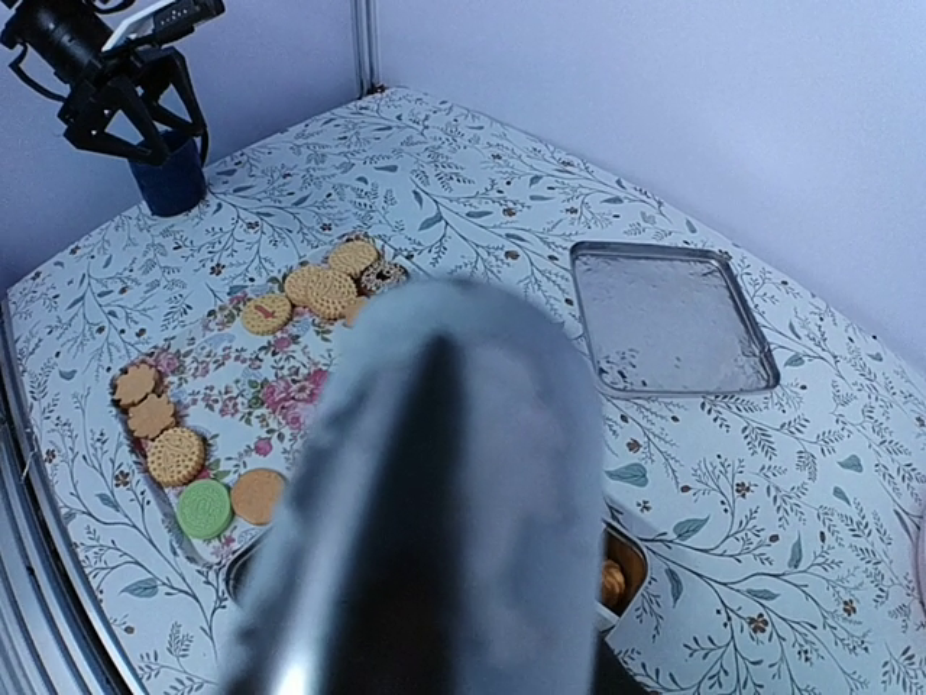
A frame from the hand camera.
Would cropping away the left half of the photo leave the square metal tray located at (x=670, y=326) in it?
Yes
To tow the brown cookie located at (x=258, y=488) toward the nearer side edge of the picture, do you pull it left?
Yes
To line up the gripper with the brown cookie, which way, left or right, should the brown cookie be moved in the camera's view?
Right
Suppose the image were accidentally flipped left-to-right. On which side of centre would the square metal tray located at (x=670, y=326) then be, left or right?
Left
